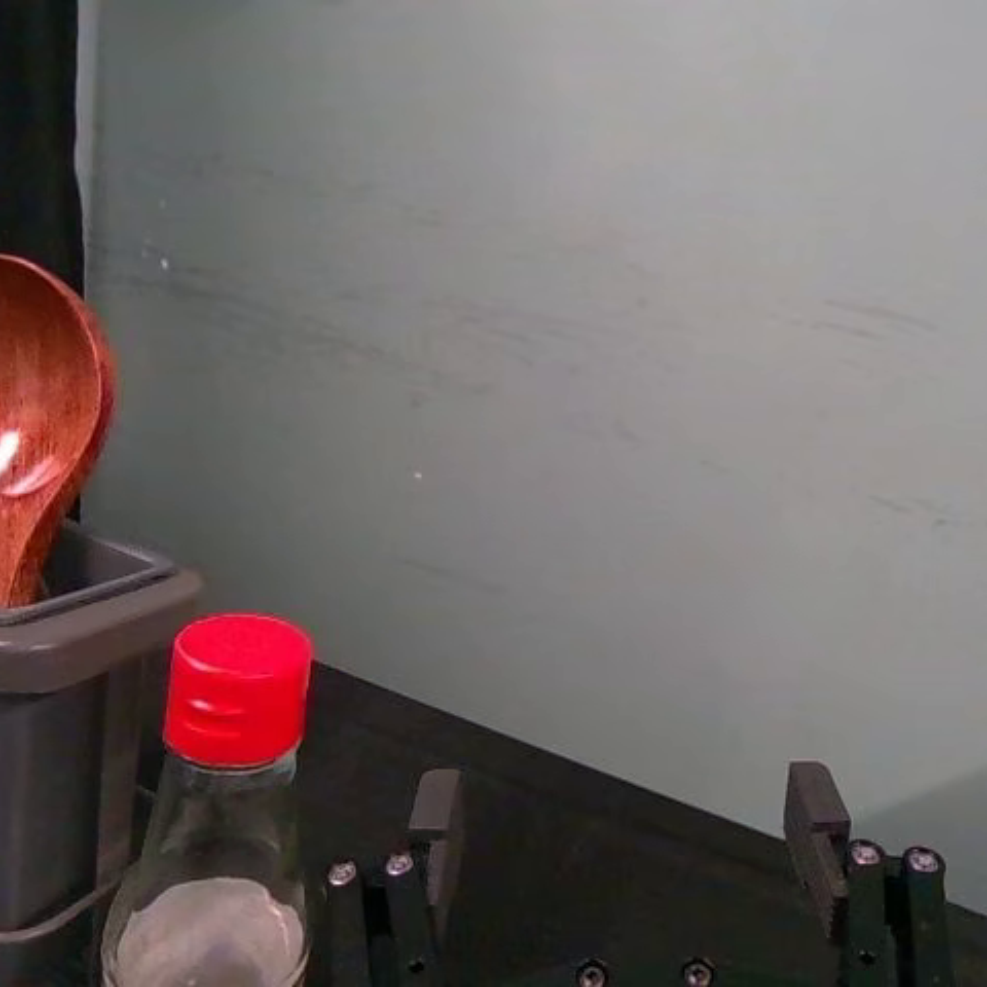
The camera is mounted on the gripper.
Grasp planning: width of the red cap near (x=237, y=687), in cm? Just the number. 3.0
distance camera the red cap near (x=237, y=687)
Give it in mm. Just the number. 179
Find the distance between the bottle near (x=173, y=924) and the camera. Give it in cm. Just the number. 18.7
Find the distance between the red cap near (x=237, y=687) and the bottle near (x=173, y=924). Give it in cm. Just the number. 6.1
